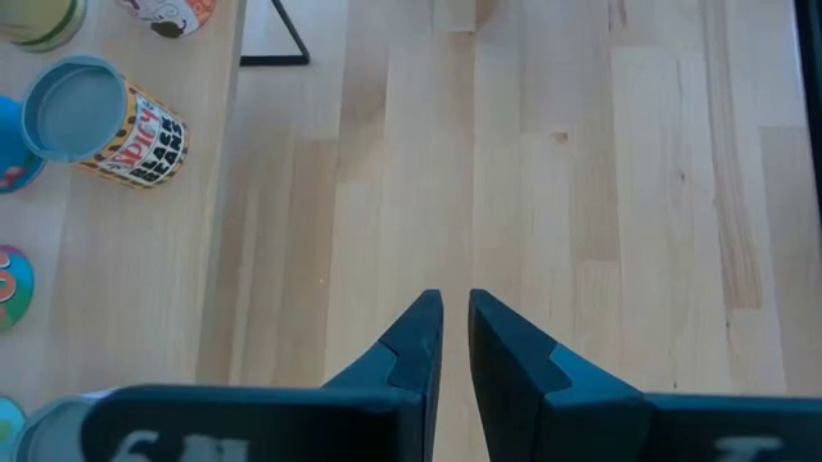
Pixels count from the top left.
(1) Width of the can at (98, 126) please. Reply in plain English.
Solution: 58 mm wide.
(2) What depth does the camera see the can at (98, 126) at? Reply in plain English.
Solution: 237 mm from the camera.
